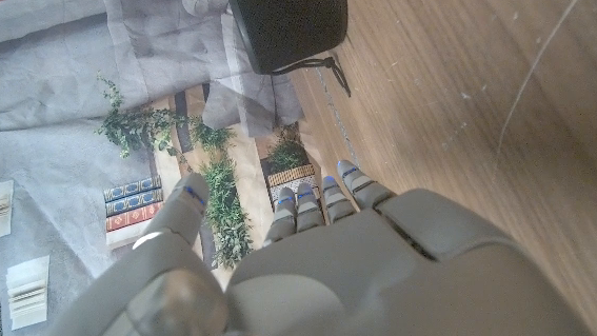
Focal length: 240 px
Weighing the spot at pixel (56, 25) against the spot at pixel (577, 291) for camera distance, the nearer is the spot at pixel (577, 291).
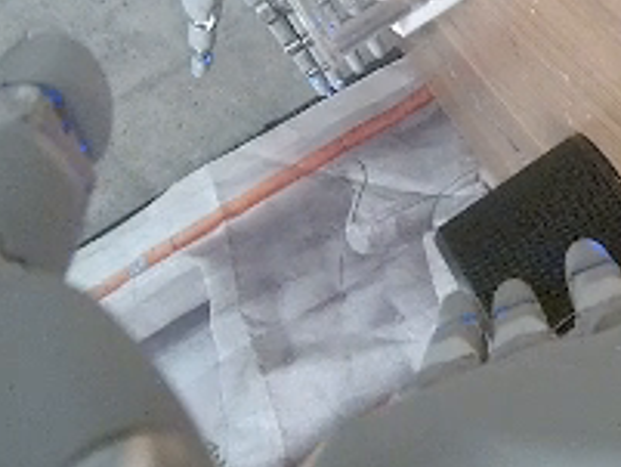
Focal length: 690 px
Weighing the spot at pixel (16, 38) against the spot at pixel (199, 159) for camera distance, the nearer is the spot at pixel (16, 38).
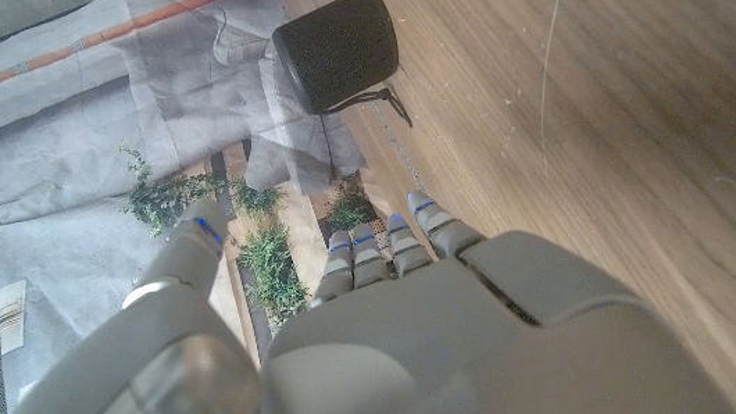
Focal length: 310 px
Weighing the spot at pixel (463, 43) against the spot at pixel (200, 167) for camera distance, the nearer is the spot at pixel (463, 43).
